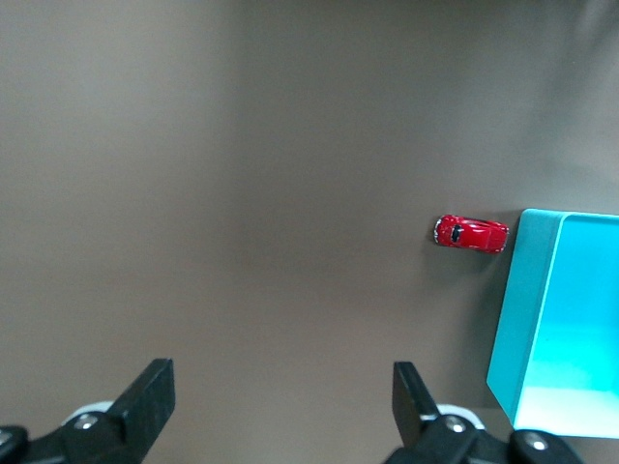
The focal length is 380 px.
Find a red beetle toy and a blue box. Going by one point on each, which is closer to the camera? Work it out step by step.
Red beetle toy: at (455, 231), depth ≈ 48.9 cm
Blue box: at (553, 374), depth ≈ 56.3 cm
Depths: 48.9 < 56.3
Closer to the camera: red beetle toy
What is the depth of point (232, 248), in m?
0.514
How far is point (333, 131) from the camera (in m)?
0.488
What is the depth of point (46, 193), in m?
0.487
